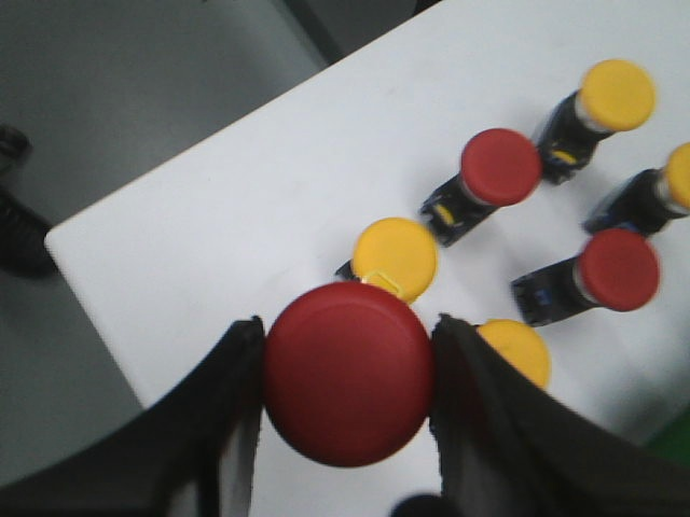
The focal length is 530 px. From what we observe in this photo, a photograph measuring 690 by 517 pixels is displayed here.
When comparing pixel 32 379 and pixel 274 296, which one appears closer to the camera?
pixel 274 296

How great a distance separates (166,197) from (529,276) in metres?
0.208

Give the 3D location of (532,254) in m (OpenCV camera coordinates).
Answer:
(0.111, 0.012, 0.317)

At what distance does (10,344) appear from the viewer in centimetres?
103.1

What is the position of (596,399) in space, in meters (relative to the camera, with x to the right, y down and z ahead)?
(0.140, 0.092, 0.299)

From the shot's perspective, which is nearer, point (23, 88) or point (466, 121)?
point (466, 121)

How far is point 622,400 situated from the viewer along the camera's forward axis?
11.80 inches

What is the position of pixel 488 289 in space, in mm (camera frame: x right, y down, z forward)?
(84, 32, 309)

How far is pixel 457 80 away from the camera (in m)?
0.342

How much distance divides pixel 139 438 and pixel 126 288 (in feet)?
0.771

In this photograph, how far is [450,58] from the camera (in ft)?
1.134

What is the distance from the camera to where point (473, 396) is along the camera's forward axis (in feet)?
0.298

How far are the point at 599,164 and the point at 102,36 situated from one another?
1167mm

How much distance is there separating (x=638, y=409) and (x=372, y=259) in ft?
0.622

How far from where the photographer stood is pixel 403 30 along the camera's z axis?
34.7 cm

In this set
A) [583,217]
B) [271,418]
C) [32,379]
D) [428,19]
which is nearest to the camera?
[271,418]

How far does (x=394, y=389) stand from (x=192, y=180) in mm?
229

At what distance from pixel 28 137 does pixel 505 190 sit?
1.146 meters

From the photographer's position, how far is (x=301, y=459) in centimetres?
27.5

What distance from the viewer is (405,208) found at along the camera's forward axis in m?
0.318

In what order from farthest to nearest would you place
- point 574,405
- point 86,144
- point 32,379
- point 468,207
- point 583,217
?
point 86,144 > point 32,379 > point 583,217 > point 574,405 > point 468,207

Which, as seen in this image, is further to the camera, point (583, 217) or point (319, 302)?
point (583, 217)

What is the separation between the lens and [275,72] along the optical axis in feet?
3.923
